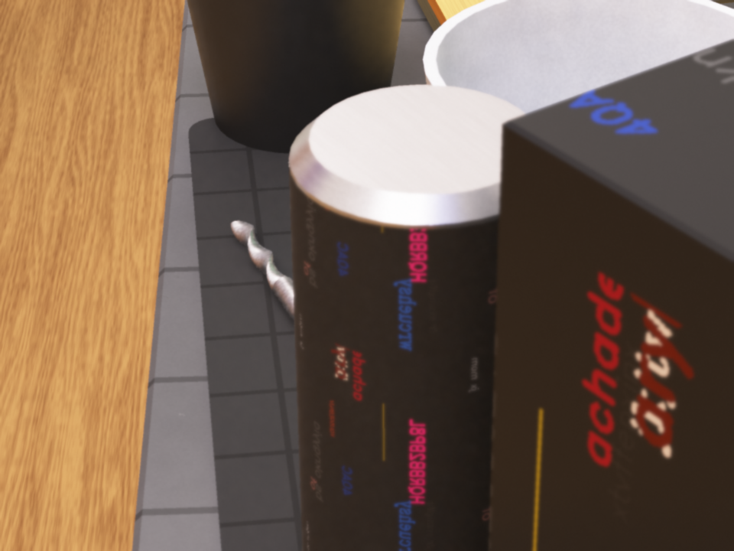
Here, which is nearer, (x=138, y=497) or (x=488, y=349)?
(x=488, y=349)

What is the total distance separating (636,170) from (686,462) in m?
0.05

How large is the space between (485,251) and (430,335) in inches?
0.80

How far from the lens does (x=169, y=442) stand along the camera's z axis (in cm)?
52.4

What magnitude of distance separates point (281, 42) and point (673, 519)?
340 mm

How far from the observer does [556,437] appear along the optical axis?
0.34 meters

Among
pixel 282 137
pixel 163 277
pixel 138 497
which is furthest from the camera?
pixel 282 137

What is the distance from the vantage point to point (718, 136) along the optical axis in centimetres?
31.2

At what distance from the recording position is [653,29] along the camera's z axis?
0.52 meters

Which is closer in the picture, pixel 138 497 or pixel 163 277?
pixel 138 497

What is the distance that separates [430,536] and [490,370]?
41mm

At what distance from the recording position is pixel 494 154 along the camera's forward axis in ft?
1.23

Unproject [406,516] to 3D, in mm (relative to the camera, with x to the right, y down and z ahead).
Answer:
(8, 49, 399)

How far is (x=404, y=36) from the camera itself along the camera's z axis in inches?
28.96

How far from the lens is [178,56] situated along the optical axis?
2.84 m

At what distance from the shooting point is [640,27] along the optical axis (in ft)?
1.70

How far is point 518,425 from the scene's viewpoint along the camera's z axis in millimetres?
343

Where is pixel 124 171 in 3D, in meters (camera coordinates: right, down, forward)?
(-0.317, -0.136, 2.558)

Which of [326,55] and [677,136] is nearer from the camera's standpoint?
[677,136]

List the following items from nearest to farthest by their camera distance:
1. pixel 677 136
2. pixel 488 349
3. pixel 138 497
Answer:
pixel 677 136 < pixel 488 349 < pixel 138 497

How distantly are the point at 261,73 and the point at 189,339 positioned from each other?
0.362ft

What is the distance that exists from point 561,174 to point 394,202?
60 mm

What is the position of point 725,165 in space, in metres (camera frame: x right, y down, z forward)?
(0.056, -0.017, 0.304)
